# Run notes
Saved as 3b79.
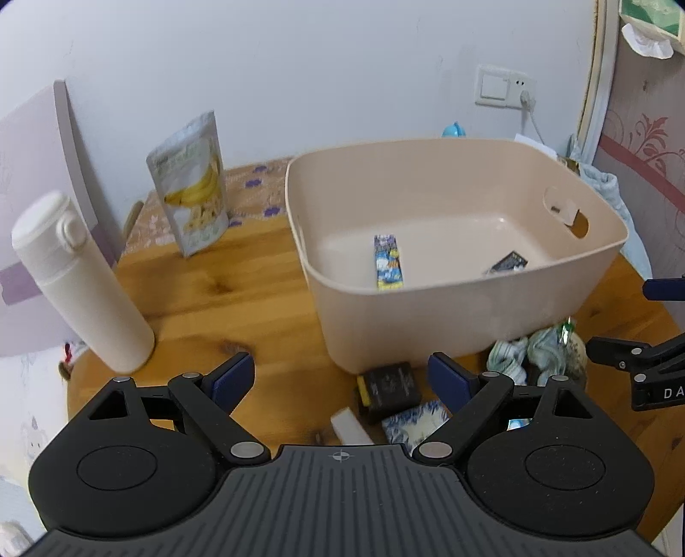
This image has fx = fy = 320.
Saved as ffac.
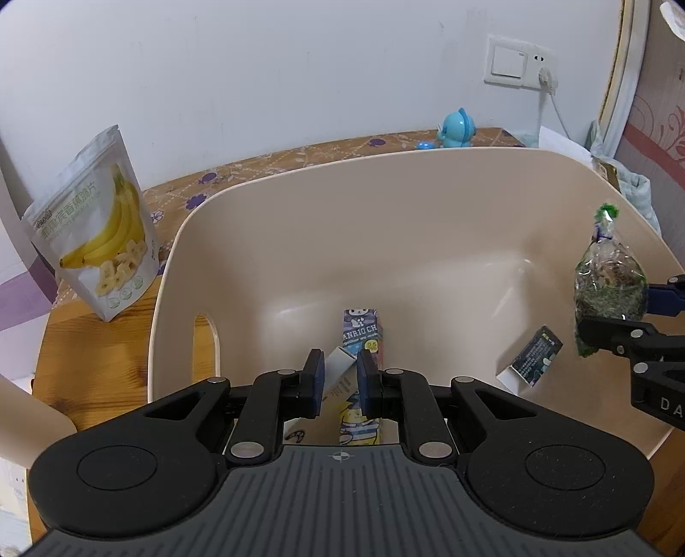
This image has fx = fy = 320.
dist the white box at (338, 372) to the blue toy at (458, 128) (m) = 0.35
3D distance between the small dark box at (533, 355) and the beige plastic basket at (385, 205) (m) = 0.15
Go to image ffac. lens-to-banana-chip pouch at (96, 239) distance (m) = 0.22
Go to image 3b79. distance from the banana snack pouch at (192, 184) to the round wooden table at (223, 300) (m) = 0.14
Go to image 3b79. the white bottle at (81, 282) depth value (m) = 0.18
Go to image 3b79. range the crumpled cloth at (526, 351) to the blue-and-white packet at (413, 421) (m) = 0.11
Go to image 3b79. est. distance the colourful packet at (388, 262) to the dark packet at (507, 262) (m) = 0.13
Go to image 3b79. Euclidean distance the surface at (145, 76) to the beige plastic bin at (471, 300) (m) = 0.58
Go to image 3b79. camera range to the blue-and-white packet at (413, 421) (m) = 0.21
